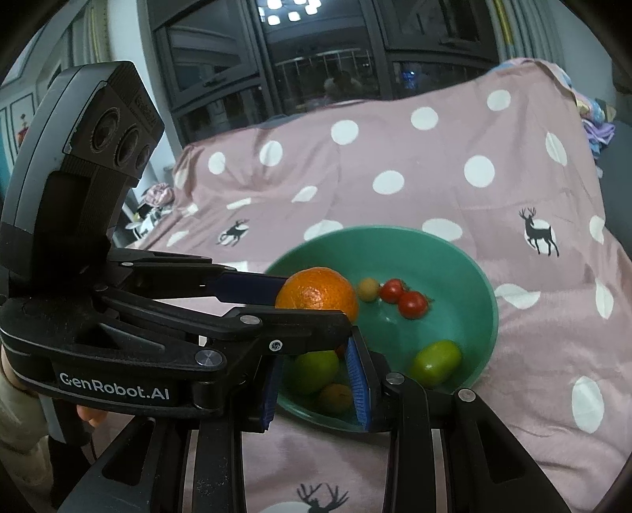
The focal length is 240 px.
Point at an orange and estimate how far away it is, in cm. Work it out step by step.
Pixel: (316, 287)
Endpoints: (284, 284), (356, 298)
Size in pixels = √((356 − 284)² + (298 − 284)²) = 73 px
Physical size ≈ 3.9 cm
Depth = focal length × physical size / size in pixels = 240 × 3.9 / 73 = 12.8 cm
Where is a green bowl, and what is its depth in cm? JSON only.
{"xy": [464, 310], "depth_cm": 19.3}
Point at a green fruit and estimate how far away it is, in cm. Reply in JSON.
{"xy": [435, 362], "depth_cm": 16.9}
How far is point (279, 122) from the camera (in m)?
0.60
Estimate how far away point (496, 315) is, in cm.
13.5
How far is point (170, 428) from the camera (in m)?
0.05
